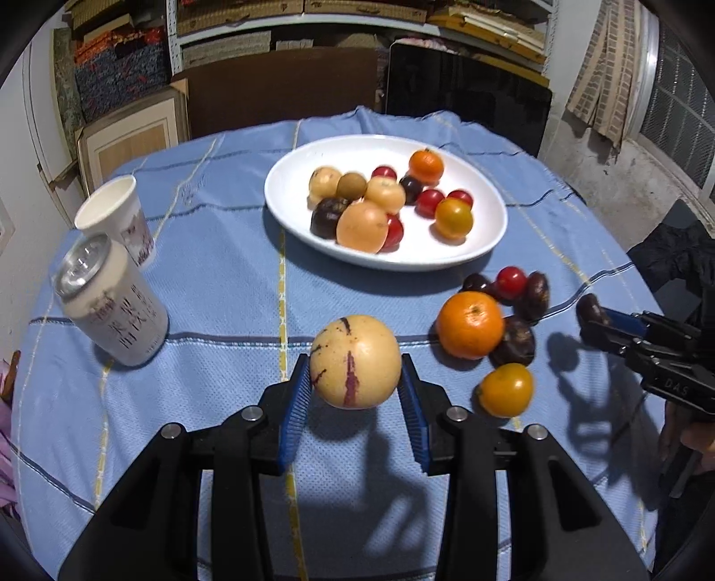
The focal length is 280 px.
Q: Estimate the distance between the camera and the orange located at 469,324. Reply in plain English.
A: Estimated at 16.1 centimeters.
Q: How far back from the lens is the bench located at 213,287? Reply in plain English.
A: It's 21.1 centimeters away.
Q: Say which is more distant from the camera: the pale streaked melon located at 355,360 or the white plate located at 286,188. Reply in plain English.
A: The white plate, it's more distant.
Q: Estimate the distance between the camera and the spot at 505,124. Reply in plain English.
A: Its depth is about 107.2 centimeters.
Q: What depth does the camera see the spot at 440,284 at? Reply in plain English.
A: Maybe 22.8 centimeters.
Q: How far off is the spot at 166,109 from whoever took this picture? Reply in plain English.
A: It's 74.7 centimeters away.
